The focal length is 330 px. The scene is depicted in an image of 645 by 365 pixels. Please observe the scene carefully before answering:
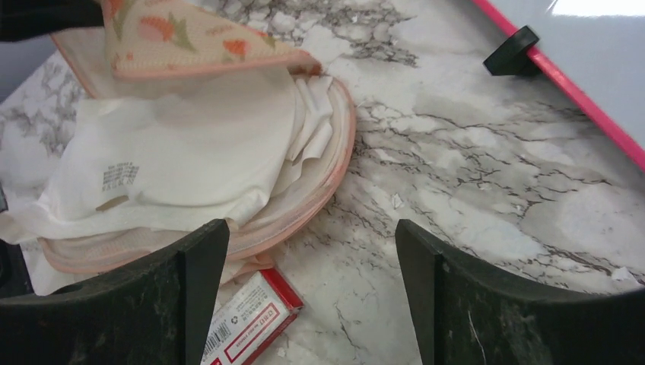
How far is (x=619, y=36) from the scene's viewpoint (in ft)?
0.56

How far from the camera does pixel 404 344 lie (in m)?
0.19

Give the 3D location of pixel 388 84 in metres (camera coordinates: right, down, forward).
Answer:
(0.051, -0.082, 0.266)

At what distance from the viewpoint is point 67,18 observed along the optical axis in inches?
9.39

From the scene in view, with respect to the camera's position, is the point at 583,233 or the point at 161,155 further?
the point at 161,155

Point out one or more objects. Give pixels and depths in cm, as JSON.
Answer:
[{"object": "opened bag", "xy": [319, 167], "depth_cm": 23.0}, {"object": "printed label", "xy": [120, 176], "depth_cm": 25.2}]

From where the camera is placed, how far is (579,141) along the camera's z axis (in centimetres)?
19.8

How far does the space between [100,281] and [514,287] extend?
0.320 ft

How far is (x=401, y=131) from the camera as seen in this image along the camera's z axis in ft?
0.80

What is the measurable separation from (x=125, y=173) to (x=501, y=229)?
267 mm

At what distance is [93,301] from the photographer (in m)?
0.06

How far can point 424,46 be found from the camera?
10.62 inches

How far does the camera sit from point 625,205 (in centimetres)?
17.7

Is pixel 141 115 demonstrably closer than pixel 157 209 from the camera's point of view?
No

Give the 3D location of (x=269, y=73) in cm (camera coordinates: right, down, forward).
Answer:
(-4.2, -8.4, 24.7)

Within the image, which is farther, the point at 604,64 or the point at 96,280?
the point at 604,64

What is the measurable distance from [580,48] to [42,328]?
9.76 inches

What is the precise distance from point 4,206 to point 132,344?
468 millimetres
